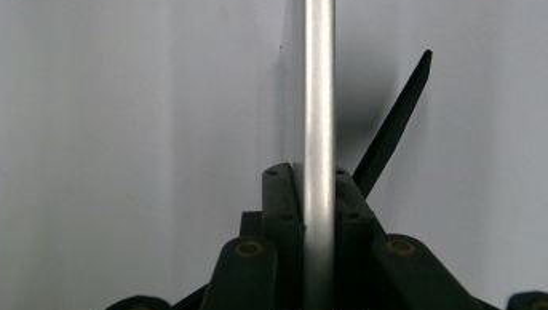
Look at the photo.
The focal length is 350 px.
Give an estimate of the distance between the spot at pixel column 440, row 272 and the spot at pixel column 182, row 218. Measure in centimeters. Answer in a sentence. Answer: The direct distance between the spot at pixel column 440, row 272 and the spot at pixel column 182, row 218 works out to 19.7 centimetres.
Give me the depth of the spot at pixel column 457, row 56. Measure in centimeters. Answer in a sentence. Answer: Along the camera's viewing axis, the spot at pixel column 457, row 56 is 22.3 centimetres out.
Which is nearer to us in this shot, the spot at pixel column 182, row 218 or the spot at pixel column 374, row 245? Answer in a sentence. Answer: In this photo, of the spot at pixel column 182, row 218 and the spot at pixel column 374, row 245, the one closer to the camera is the spot at pixel column 374, row 245.
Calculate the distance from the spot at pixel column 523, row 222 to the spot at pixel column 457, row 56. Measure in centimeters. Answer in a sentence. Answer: Measured in 3D, the distance from the spot at pixel column 523, row 222 to the spot at pixel column 457, row 56 is 12.0 centimetres.
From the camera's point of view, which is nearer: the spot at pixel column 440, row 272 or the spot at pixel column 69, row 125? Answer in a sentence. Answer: Comparing the spot at pixel column 440, row 272 with the spot at pixel column 69, row 125, the nearer to the camera is the spot at pixel column 440, row 272.
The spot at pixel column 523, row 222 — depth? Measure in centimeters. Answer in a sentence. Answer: By my estimate, the spot at pixel column 523, row 222 is 23.1 centimetres from the camera.
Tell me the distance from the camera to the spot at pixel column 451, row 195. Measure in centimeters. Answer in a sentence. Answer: The camera sees the spot at pixel column 451, row 195 at a depth of 23.0 centimetres.
